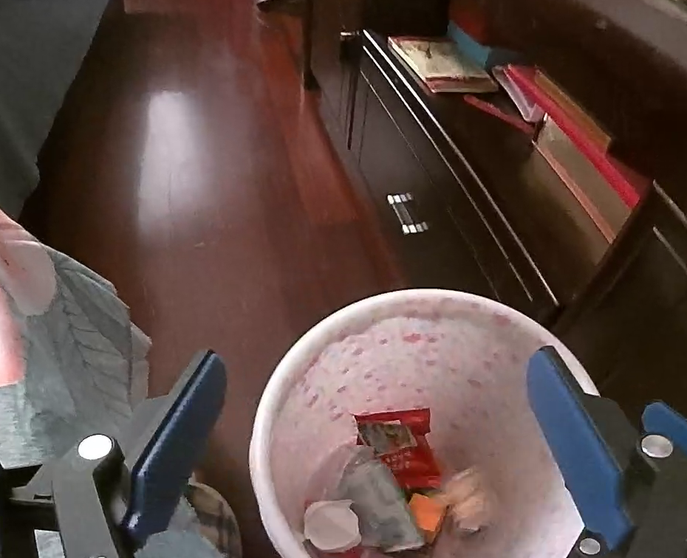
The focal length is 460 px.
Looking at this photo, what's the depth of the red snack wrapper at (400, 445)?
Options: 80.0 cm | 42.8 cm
42.8 cm

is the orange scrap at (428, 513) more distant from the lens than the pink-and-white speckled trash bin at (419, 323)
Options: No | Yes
Yes

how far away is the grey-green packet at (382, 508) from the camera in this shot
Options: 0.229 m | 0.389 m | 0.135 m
0.389 m

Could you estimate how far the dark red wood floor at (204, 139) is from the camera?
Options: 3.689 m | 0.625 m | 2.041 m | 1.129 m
1.129 m

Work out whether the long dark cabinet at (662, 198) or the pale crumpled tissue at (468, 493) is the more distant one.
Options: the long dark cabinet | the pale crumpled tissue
the pale crumpled tissue

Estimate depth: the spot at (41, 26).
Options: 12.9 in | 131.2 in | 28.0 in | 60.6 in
28.0 in

